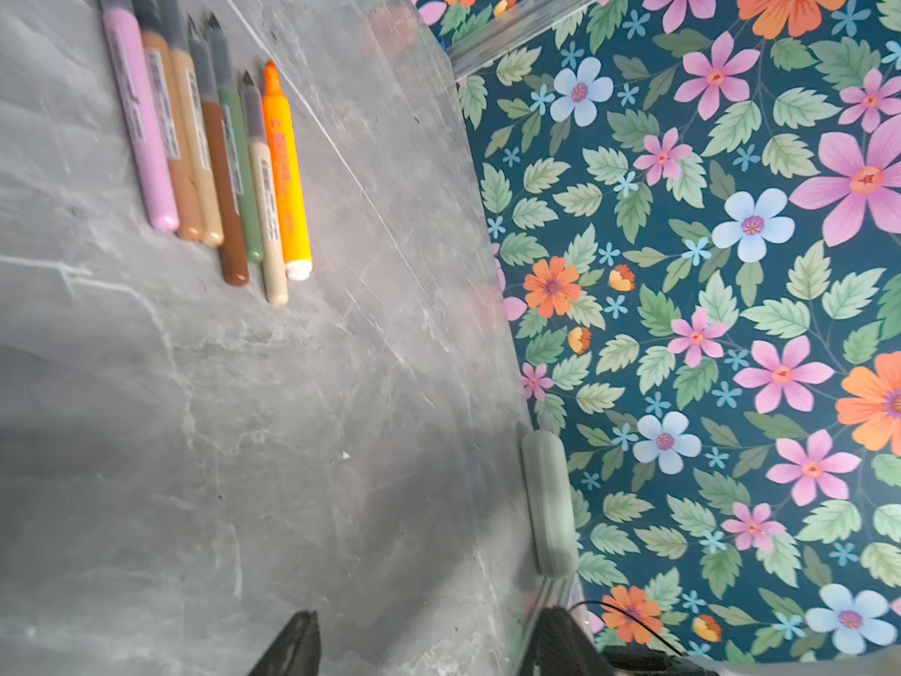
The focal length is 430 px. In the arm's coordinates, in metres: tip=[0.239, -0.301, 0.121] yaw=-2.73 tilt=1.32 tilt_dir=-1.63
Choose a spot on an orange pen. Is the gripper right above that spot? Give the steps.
Orange pen: pixel (280, 132)
Spot straight below the gripper: (132, 658)
Offset right in the picture ≈ -0.021 m (as if seen from straight overhead; perspective puts the point's pixel right of the landing spot)
Offset up in the picture ≈ 0.233 m
Picture right, in the arm's axes = (cos(yaw), sin(yaw)) = (cos(-2.73), sin(-2.73)) = (-0.916, -0.400)
Picture up, in the arm's axes = (-sin(yaw), cos(yaw)) = (0.400, -0.916)
Move = offset right × picture right + offset up × picture up = -0.021 × (-0.916, -0.400) + 0.233 × (0.400, -0.916) = (0.112, -0.205) m
New position = tip + move = (0.239, -0.301) + (0.112, -0.205) = (0.351, -0.506) m
Length of the move = √(0.112² + (-0.205)²) = 0.234 m
Lined up (within 0.02 m)? 0.234 ≥ 0.02, so no
